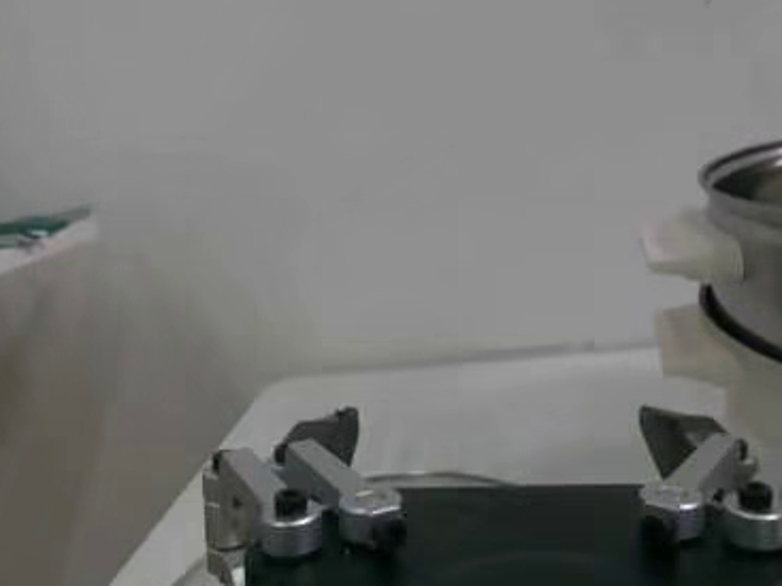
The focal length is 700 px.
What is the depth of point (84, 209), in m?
0.65
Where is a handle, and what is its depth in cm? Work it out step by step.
Position in the image: (693, 250)
Endpoints: (642, 246), (740, 246)
Size in the image = 740 - 642 = 98 px
True size ≈ 4.8 cm
Distance = focal length * true size / size in the image = 700 * 4.8 / 98 = 34.3 cm
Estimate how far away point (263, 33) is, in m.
0.67
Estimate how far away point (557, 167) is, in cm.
67.5
